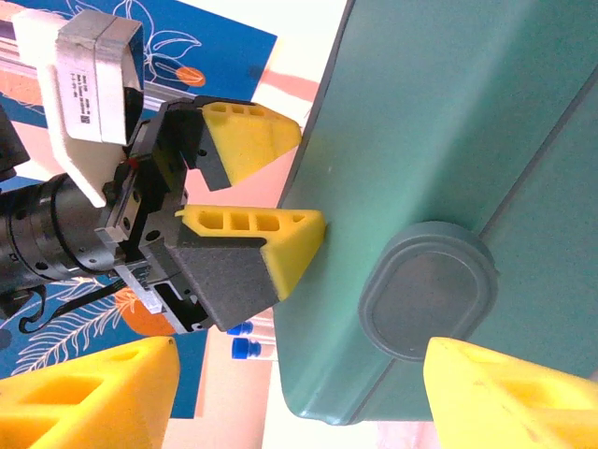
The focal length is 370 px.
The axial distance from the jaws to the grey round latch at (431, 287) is 2.7 cm.
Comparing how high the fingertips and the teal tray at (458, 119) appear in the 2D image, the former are lower.
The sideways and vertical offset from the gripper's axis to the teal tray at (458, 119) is 4.3 cm to the right and 5.3 cm up.
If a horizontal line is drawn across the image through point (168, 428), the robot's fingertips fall above it.
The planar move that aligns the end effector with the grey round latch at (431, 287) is 4.1 cm to the right and 0.2 cm up.
